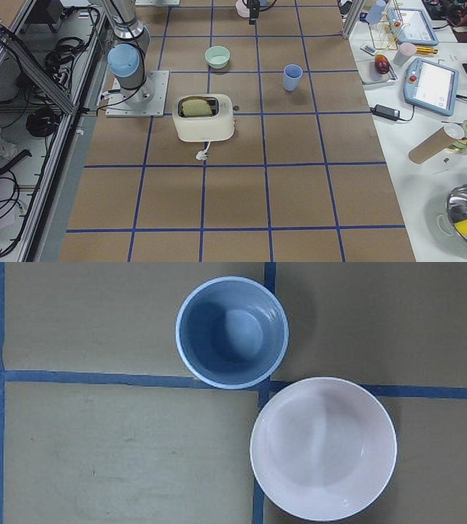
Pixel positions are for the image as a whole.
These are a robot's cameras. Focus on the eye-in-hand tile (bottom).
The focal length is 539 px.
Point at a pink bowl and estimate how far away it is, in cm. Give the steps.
Location: (323, 449)
Opposite edges: (249, 449), (397, 449)
Span in pixels = 397 - 249 = 148 px
Physical span ≈ 12.4 cm
Distance from the camera = focal length × physical span / span in pixels = 539 × 12.4 / 148 = 45.2 cm
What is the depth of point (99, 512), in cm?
49.6
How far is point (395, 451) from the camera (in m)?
0.445
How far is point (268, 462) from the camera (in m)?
0.483
